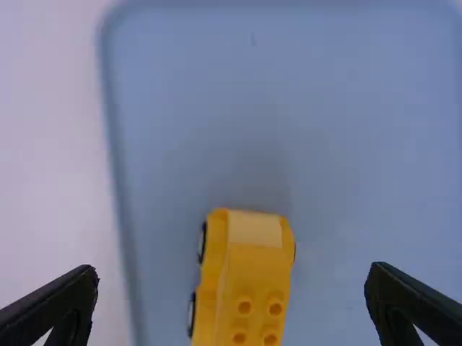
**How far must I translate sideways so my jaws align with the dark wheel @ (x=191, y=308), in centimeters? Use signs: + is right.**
-2.9

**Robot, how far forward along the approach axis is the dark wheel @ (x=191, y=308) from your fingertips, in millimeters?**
65

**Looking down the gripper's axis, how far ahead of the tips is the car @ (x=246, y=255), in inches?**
1.9

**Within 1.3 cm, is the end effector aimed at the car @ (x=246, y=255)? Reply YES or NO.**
NO

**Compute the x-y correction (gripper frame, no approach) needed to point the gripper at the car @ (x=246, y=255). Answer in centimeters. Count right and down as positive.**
(0.7, 3.2)

